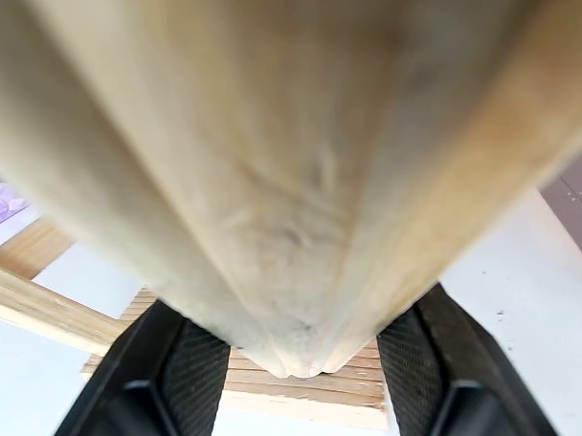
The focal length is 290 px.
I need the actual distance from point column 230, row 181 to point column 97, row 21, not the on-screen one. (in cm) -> 2.1
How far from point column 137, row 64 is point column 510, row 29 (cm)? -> 3.9
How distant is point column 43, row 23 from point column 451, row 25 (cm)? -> 4.2
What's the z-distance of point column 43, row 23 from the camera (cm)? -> 3.1
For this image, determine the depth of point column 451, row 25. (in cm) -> 3.0
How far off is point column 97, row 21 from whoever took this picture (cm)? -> 3.1
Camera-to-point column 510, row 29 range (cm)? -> 3.0
